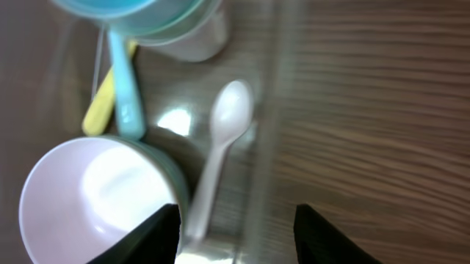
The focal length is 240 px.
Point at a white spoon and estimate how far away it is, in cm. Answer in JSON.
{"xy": [232, 108], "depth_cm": 21.5}
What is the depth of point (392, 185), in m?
0.203
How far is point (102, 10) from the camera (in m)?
0.104
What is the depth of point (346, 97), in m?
0.204
